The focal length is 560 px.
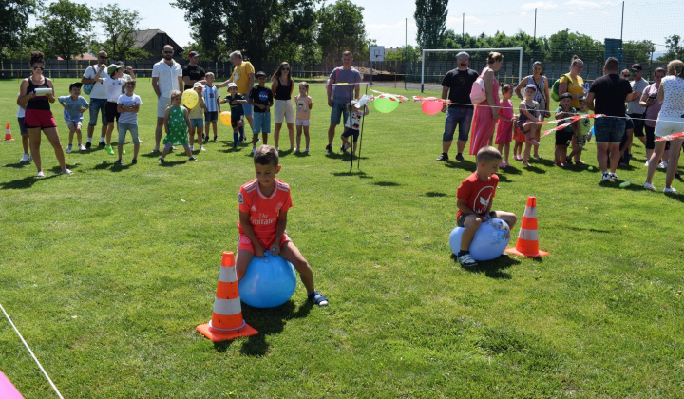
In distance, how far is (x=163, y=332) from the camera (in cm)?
445

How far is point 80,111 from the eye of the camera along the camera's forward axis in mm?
13422

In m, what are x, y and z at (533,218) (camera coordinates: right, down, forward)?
(2.21, 0.21, 6.49)

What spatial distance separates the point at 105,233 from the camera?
7.07 metres

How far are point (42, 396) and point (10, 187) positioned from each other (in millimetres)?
7169

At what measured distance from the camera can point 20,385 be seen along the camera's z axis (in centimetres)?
371

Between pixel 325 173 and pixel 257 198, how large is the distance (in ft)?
21.0

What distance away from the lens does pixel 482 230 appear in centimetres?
605

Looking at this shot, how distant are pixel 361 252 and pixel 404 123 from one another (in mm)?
15093

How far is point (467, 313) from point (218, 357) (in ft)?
6.93

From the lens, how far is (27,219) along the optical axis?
760 cm

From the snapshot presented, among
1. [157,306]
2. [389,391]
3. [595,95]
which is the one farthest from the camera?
[595,95]

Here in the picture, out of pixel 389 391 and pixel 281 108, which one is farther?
pixel 281 108

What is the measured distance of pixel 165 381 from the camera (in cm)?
378

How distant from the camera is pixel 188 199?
29.1ft

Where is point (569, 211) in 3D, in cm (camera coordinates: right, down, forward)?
(343, 18, 848)

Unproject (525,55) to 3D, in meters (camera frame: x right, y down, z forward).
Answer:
(12.57, -9.85, 38.53)

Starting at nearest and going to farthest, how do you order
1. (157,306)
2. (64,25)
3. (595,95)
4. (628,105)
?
(157,306), (595,95), (628,105), (64,25)

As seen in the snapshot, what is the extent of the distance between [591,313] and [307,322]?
2.46 m

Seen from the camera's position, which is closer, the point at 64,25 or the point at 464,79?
the point at 464,79

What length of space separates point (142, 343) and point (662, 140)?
28.7 ft

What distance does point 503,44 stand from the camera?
233 ft

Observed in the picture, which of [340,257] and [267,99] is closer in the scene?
[340,257]
